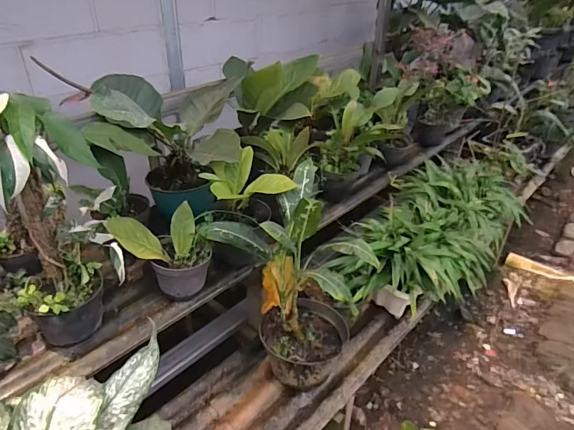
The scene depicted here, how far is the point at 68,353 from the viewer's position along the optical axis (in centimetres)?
93.5

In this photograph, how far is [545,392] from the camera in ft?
5.94

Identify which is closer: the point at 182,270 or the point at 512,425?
the point at 182,270

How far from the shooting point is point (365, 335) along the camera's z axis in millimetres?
1429

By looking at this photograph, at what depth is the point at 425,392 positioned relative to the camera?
5.904ft

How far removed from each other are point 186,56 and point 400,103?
3.327ft

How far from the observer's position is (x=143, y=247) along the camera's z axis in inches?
39.81

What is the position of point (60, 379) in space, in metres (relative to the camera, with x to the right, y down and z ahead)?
(-0.329, 0.239, 0.568)

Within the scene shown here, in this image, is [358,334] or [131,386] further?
[358,334]

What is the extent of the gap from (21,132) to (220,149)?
0.55 metres

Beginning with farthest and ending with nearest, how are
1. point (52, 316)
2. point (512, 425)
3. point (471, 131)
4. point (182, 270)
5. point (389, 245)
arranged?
point (471, 131)
point (512, 425)
point (389, 245)
point (182, 270)
point (52, 316)

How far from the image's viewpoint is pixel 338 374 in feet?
4.20

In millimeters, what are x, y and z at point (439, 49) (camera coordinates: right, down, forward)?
(756, -830, 2121)

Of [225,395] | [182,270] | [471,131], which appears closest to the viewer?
[182,270]

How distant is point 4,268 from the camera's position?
1.03 meters

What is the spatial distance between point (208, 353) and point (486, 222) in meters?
1.14

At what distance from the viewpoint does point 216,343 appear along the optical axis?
1357 mm

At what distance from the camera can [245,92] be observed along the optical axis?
4.858ft

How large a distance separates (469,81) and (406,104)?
486 millimetres

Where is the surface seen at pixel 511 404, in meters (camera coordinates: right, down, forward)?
(0.896, 0.764, 1.725)

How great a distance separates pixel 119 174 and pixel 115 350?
1.765ft

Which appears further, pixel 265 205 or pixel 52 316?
pixel 265 205

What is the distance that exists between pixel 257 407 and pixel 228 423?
0.10 metres
